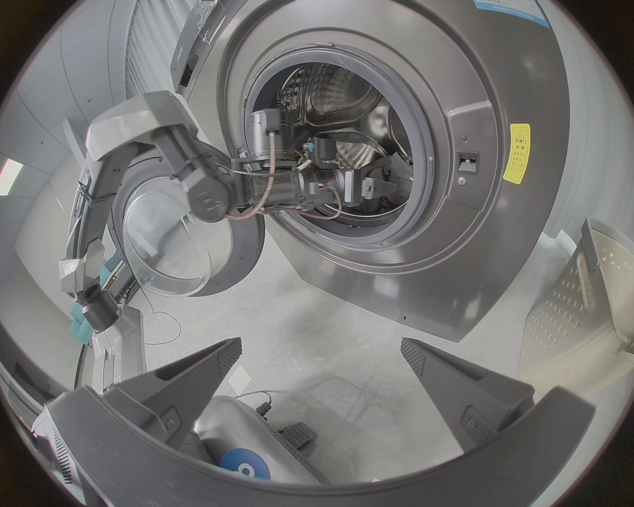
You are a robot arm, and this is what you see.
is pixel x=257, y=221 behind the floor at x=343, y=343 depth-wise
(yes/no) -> No.
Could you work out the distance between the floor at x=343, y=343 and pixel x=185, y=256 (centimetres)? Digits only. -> 52.5
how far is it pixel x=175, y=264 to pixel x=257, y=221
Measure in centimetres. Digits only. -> 27.9
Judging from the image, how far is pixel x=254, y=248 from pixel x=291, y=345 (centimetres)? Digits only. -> 36.0
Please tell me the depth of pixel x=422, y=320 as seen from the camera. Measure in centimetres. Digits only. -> 36.9
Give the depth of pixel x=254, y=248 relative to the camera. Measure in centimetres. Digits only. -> 43.9
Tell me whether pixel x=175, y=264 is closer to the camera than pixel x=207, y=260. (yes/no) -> No.
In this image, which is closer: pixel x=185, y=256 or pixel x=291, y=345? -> pixel x=185, y=256
